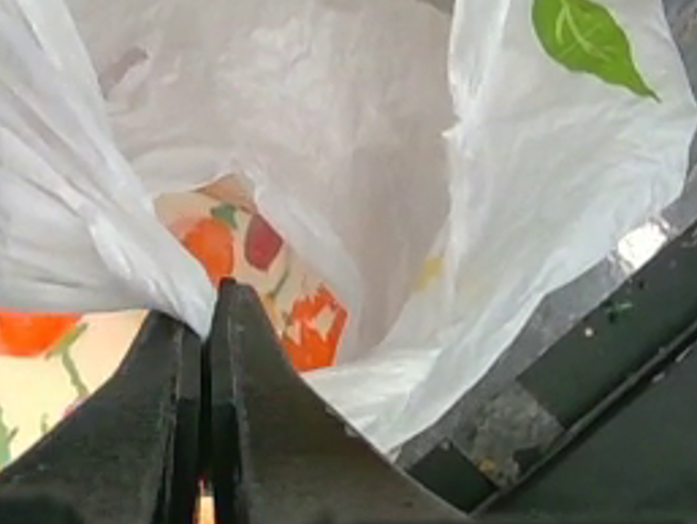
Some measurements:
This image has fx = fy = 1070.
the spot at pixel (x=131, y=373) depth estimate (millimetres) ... 108
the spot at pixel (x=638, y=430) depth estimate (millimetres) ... 436
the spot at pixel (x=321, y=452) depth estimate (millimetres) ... 91
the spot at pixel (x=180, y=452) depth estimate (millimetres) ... 89
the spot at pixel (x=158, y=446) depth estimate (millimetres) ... 90
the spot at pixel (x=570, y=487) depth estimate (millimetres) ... 435
